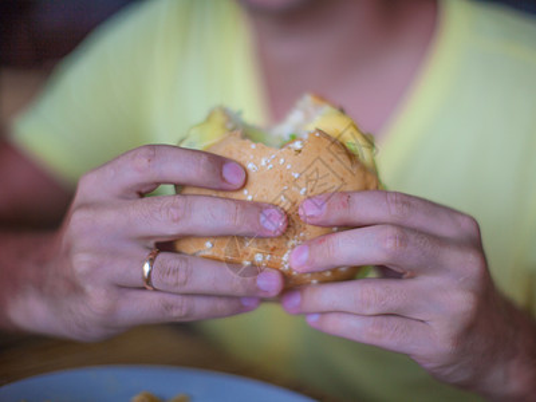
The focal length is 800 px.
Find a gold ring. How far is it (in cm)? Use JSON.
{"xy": [149, 270], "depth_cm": 40.5}
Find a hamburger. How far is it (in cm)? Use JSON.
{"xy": [283, 178], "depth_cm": 40.4}
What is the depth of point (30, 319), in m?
0.50
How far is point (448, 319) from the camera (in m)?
0.41
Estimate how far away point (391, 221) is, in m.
0.39
